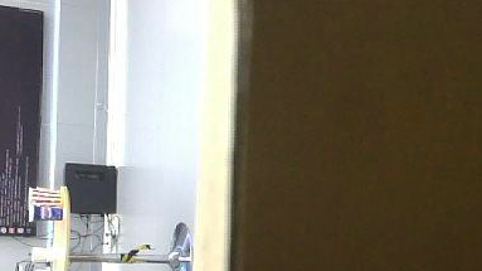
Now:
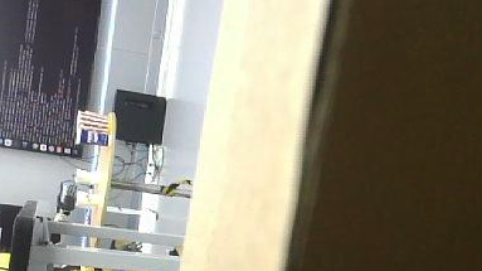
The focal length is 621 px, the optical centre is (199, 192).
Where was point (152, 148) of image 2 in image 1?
[107, 217]
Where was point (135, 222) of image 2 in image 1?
out of view
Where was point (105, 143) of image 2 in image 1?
[59, 217]
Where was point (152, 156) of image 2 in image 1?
[108, 226]
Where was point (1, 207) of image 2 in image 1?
out of view
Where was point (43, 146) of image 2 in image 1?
out of view
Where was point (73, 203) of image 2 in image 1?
out of view
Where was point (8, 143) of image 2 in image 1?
out of view
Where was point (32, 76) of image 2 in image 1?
out of view
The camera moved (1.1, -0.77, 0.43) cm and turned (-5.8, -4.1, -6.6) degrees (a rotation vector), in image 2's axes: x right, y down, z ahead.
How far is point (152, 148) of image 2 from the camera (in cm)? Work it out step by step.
In image 1: (107, 217)
Lens distortion: small
Without the rotation = (107, 217) rotated by (5.8, 4.1, 6.6) degrees = (153, 146)
Disparity in y = 146 − 148 = -2 px, too small to triangulate
Depth by eye ≈ 570.9 cm
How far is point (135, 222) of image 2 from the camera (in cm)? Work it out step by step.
In image 1: out of view, so can't triangulate
Depth by eye ≈ 567.7 cm
